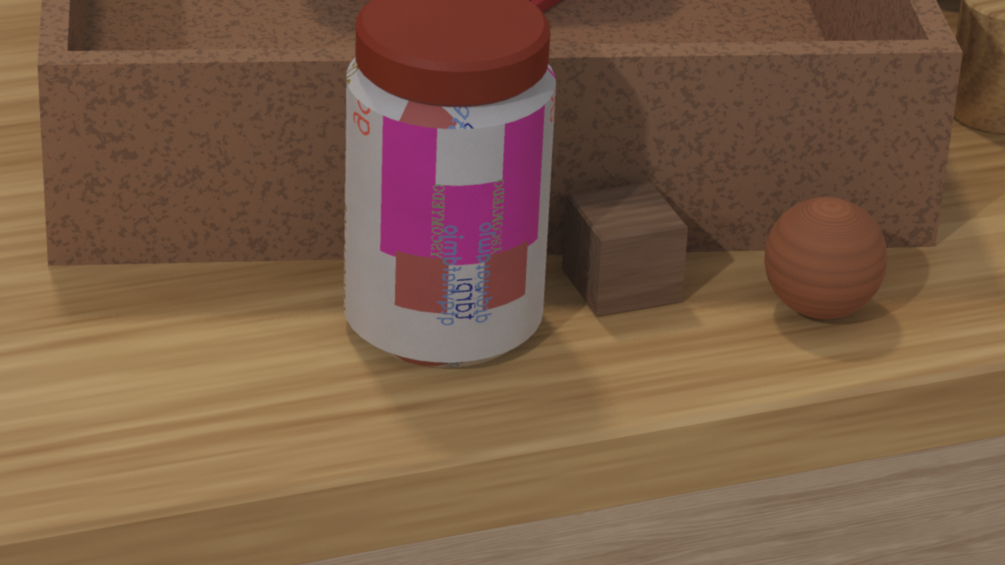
- how far between the spot at pixel (766, 236) and the ball at (825, 257)
Round it. Write numbers in words.
- Six centimetres
- What's the depth to the ball at (825, 257)? Round it. Write numbers in words.
- Ninety-two centimetres
- What's the distance from my viewpoint to the jar at (447, 177)? Round it. Write numbers in words.
- Eighty-six centimetres
- What's the distance from my viewpoint to the spot at pixel (871, 187)? Round it. Write numbers in words.
- Ninety-seven centimetres
- what depth is the spot at pixel (584, 34) at
Round it. Write numbers in words.
- One hundred ten centimetres
- The block at (624, 249) is how far from the camera? Round it. Write numbers in words.
- Ninety-two centimetres
